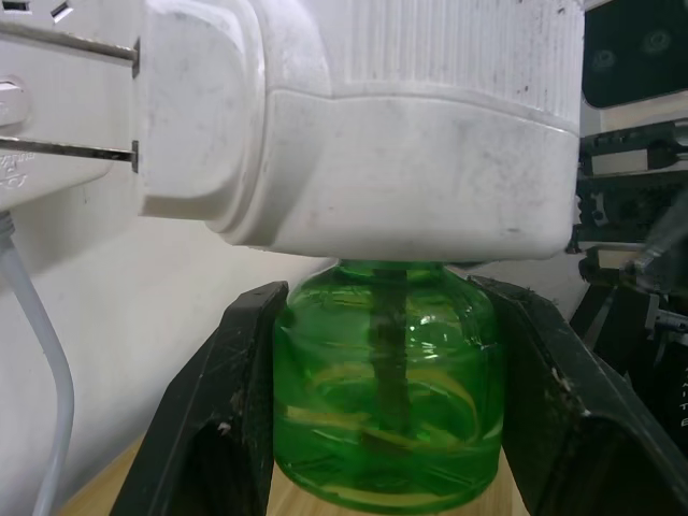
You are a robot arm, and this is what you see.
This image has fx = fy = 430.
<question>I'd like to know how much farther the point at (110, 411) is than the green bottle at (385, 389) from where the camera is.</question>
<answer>Something like 20.4 cm.</answer>
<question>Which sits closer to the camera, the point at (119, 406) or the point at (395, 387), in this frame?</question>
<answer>The point at (395, 387) is nearer the lens.</answer>
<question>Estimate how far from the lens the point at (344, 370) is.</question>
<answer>The camera is 6.9 cm from the point at (344, 370).</answer>
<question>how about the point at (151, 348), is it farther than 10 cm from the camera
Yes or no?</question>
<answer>yes</answer>
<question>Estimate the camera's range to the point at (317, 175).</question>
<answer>It's about 5.6 cm away.</answer>
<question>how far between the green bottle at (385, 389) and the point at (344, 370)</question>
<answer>I get 0.7 cm.</answer>
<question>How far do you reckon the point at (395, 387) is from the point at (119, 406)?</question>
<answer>Around 27.5 cm.</answer>
